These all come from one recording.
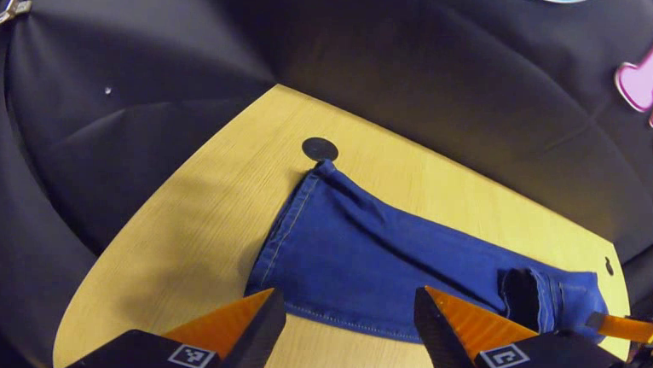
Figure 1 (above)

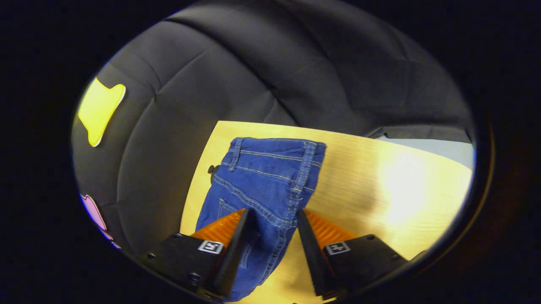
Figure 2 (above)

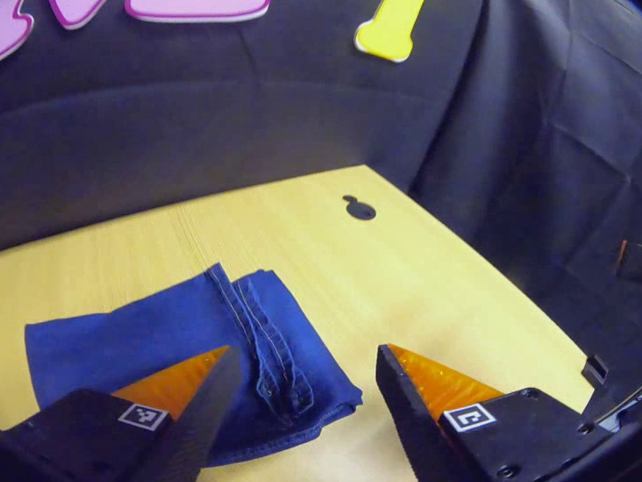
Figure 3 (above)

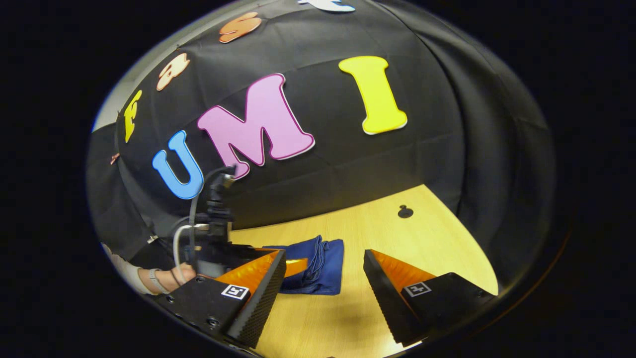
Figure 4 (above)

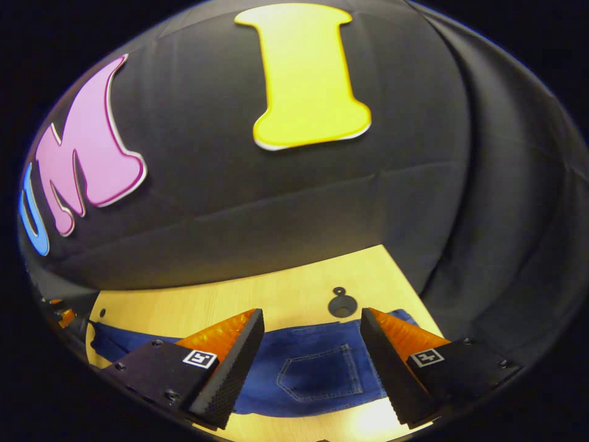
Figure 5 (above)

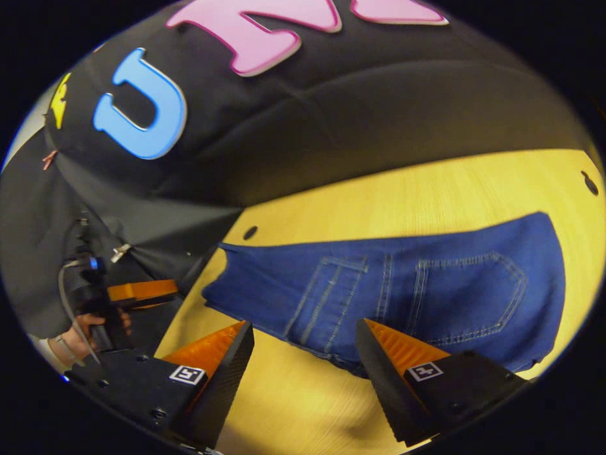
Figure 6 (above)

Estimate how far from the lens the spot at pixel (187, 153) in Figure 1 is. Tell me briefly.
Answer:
Depth: 36.2 centimetres.
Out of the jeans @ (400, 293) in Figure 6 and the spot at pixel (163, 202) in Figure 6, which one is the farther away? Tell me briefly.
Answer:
The spot at pixel (163, 202) in Figure 6 is the farther one.
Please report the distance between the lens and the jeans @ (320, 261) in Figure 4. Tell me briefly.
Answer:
Depth: 41.6 centimetres.
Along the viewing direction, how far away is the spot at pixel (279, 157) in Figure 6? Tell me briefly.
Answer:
Looks like 39.7 centimetres.
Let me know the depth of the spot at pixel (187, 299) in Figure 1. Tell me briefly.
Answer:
Depth: 19.4 centimetres.
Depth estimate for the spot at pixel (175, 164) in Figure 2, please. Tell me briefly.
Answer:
Approximately 30.2 centimetres.
